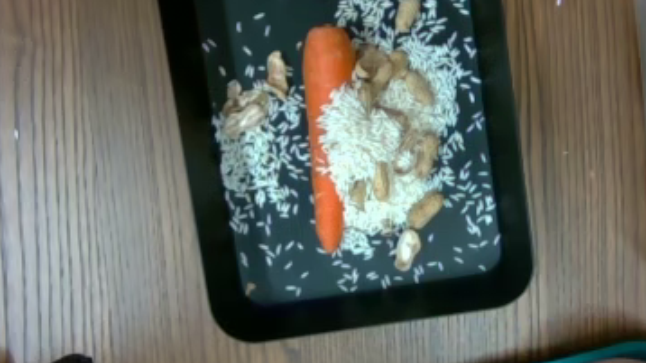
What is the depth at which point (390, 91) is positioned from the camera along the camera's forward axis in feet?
1.13

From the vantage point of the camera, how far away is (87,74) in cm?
37.5

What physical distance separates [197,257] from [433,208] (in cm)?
15.2

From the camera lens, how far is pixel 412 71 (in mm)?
350

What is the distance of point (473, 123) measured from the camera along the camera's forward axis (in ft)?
1.16

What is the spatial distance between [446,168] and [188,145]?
159mm

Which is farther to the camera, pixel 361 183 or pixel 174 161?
pixel 174 161

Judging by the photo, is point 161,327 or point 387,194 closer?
point 387,194

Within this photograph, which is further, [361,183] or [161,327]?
[161,327]

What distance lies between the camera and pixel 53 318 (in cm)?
39.0

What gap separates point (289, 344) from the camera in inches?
14.96

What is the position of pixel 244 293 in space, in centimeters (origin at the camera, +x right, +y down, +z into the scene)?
(-4.8, 7.0, 37.6)

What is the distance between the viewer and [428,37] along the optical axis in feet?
1.15

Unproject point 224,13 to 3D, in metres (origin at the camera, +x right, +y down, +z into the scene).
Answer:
(-0.059, -0.101, 0.362)

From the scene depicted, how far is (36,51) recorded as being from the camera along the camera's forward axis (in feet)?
1.24

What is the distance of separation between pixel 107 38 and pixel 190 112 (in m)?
0.07

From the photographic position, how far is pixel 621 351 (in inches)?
13.97

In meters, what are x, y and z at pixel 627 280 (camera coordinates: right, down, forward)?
(0.195, 0.064, 0.358)

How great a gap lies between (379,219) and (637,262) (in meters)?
0.17

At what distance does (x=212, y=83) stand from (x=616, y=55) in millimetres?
250

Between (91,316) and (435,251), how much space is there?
22.3 cm
